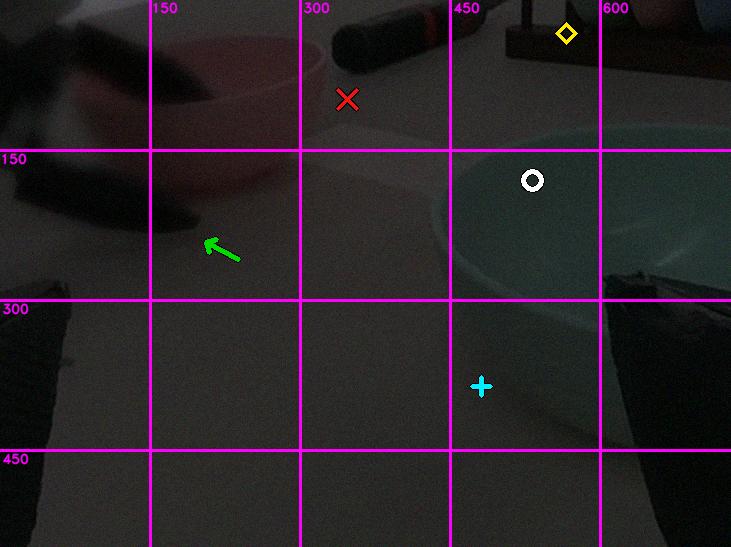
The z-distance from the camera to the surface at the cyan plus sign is twenty-five centimetres.
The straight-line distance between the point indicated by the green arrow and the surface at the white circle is fourteen centimetres.
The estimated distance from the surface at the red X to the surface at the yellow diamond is sixteen centimetres.
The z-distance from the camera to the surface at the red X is fifty centimetres.
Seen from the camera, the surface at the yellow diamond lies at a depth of fifty-five centimetres.
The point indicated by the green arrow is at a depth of thirty-four centimetres.
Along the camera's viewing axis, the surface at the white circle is twenty-seven centimetres out.
